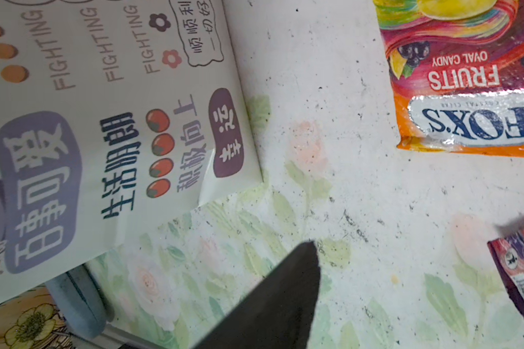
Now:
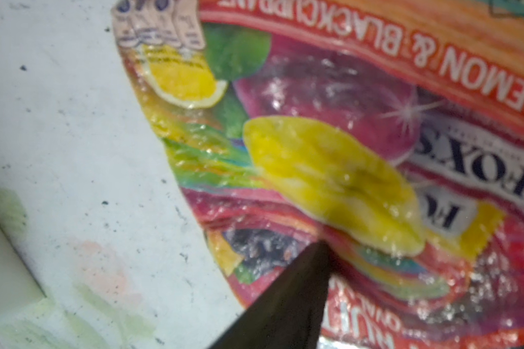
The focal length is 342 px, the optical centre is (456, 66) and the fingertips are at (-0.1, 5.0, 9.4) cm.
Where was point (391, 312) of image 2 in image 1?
[483, 49]
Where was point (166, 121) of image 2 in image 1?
out of view
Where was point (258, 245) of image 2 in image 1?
[412, 51]
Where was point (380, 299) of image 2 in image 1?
[476, 45]
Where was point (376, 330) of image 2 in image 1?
[473, 70]
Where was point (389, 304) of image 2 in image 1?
[481, 44]
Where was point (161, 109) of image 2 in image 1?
out of view
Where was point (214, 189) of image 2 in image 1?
[395, 26]
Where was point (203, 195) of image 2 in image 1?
[390, 31]
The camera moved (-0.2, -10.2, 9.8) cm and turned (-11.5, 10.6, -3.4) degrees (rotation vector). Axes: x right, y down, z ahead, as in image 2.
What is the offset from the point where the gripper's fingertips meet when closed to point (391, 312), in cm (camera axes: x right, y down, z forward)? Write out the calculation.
In image 1: (483, 49)
Lens distortion: small
Without the rotation = (483, 49) rotated by (11.5, -10.6, 3.4) degrees = (422, -22)
Disparity in y = -22 - 312 = -334 px
Pixels from centre = -22 - 66 = -88 px
Depth = (focal length · move down - pixels from centre · move ahead) / disparity = (342 · (-10.2) - (-88) · 9.8) / (-334) = (-3488.4 - (-862.4)) / (-334) = -2626 / (-334) = 7.9 cm
Right of the camera ≈ -1.5 cm
Down from the camera ≈ 5.3 cm
From the fingertips = (right, down, depth) - fingertips = (-1.5, 5.3, 7.9) - (-0.1, 5.0, 9.4) = (-1.4, 0.3, -1.5) cm
If I closed now, would that point be between the fingertips? yes
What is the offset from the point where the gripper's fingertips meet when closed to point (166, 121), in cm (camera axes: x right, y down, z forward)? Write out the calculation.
In image 1: out of view, so can't triangulate
Depth by eye ≈ 8.9 cm
Right of the camera = (x - centre x) · depth / focal length = (166 - 456) · 8.9 / 342 = -7.5 cm
Down from the camera = (y - centre y) · depth / focal length = (121 - 66) · 8.9 / 342 = 1.4 cm
From the fingertips = (right, down, depth) - fingertips = (-7.5, 1.4, 8.9) - (-0.1, 5.0, 9.4) = (-7.4, -3.6, -0.5) cm
If I closed now, would that point be between the fingertips? no
